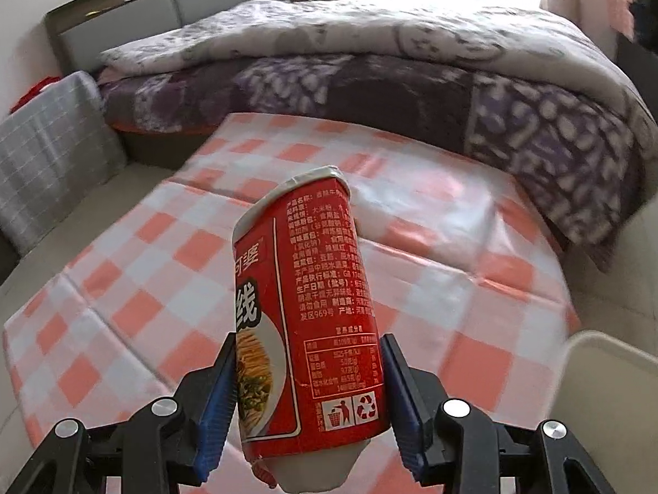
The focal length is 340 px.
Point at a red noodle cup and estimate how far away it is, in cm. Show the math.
Location: (307, 318)
Opposite edges: (235, 341), (376, 322)
Size in the image = √((376 − 235)² + (341 − 322)²) = 142 px
Physical size ≈ 4.3 cm
Distance from the camera = focal length × physical size ÷ size in the image = 340 × 4.3 ÷ 142 = 10.3 cm
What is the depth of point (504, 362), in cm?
24.4
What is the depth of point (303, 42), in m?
0.651
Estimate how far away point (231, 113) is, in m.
0.719
